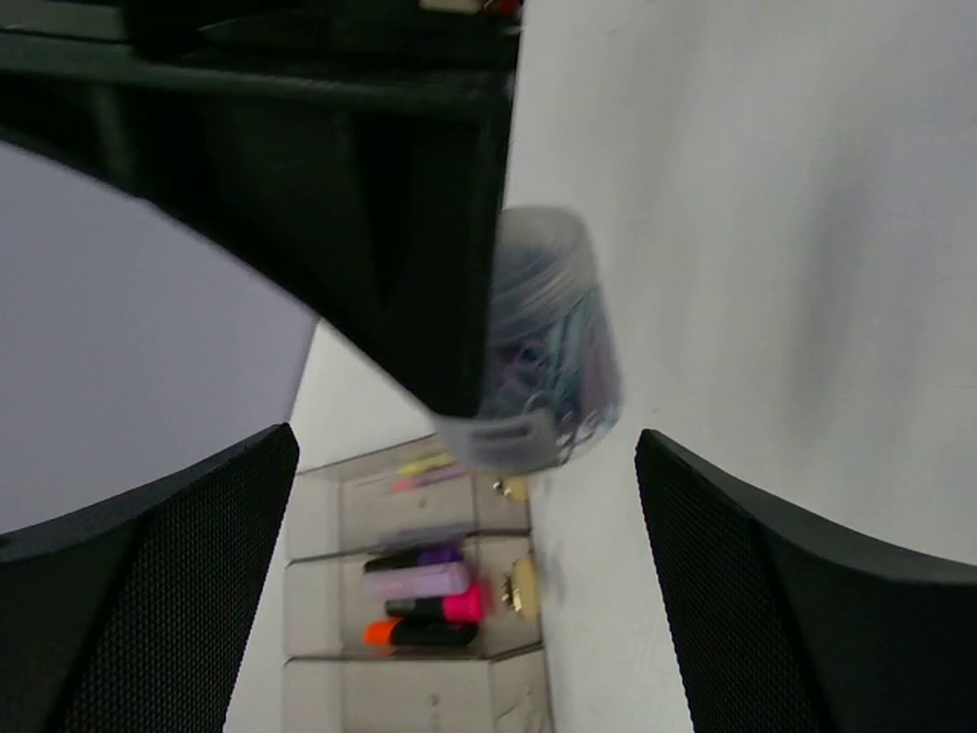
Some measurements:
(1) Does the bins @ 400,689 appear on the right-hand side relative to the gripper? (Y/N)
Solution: N
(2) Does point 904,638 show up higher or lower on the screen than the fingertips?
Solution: lower
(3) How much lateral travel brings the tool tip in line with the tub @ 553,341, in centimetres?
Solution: right: 2.1
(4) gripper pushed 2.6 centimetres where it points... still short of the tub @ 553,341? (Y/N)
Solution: N
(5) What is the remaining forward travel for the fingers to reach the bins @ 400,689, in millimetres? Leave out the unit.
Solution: 29
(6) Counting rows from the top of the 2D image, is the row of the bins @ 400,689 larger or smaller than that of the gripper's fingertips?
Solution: larger
